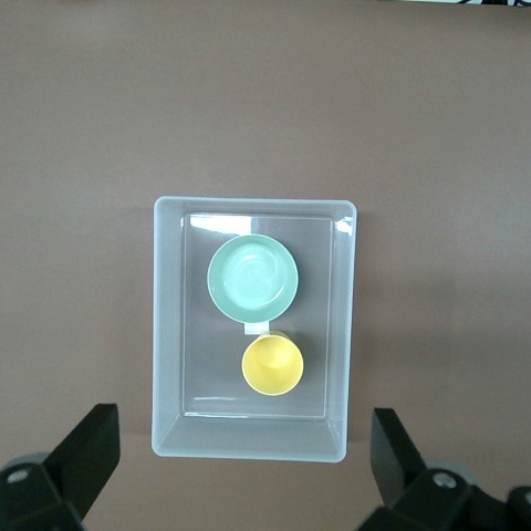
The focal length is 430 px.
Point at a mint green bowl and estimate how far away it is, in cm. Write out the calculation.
Position in the image: (253, 279)
Endpoints: (207, 278), (298, 278)
Size in the image = 298 - 207 = 91 px
True size: about 12.4 cm
Depth = focal length * true size / size in the image = 430 * 12.4 / 91 = 58.6 cm
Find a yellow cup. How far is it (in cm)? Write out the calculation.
Position in the image: (273, 364)
Endpoints: (251, 343), (294, 386)
Size in the image = sqrt((294 - 251)^2 + (386 - 343)^2) = 61 px
True size: about 8.0 cm
Depth = focal length * true size / size in the image = 430 * 8.0 / 61 = 56.4 cm
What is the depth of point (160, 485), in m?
0.641
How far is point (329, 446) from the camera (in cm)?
56.1
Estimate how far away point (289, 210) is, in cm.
57.8
